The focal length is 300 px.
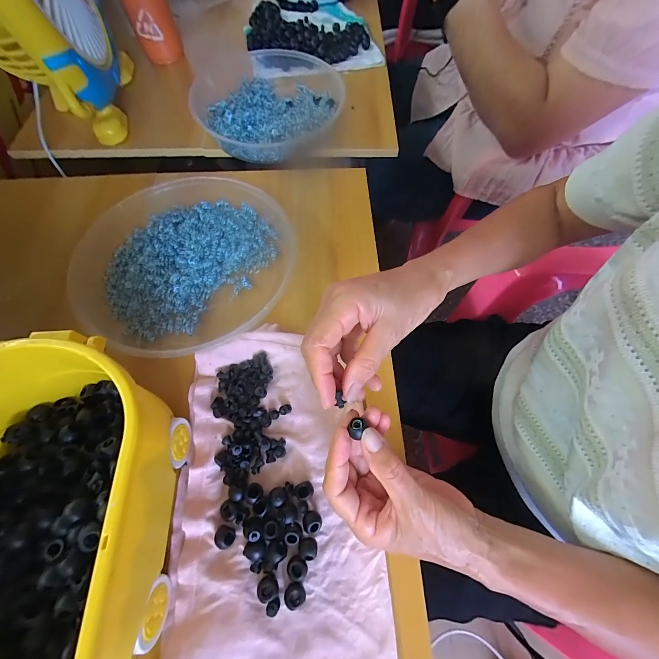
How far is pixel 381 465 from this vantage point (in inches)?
8.04

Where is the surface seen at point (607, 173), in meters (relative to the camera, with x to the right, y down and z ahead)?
(0.230, -0.129, 0.249)

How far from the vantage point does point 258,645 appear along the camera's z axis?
213mm

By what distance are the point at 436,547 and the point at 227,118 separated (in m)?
0.566

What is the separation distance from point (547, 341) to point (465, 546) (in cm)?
20.2

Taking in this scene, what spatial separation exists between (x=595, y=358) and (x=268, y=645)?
331 mm

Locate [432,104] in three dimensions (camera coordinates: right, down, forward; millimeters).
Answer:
(213, -465, 622)

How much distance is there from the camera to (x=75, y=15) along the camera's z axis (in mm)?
396

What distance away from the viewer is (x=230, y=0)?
614mm

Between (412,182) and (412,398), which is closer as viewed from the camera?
(412,398)

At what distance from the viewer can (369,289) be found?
0.697 feet

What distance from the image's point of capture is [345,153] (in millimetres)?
461

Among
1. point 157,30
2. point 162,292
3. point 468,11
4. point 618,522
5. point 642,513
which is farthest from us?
point 157,30

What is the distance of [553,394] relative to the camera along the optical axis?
0.301 metres

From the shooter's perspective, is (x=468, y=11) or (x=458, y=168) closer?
(x=468, y=11)

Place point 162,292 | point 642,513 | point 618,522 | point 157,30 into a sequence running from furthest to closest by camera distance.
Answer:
1. point 157,30
2. point 162,292
3. point 618,522
4. point 642,513

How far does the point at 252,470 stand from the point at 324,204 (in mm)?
330

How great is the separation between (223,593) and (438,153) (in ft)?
2.307

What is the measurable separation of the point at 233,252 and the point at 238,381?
16.0 centimetres

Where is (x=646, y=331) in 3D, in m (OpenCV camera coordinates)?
(0.213, 0.002, 0.202)

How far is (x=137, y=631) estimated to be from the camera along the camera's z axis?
0.639 feet

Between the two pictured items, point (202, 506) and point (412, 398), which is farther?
point (412, 398)

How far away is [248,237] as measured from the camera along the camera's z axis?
36.3cm
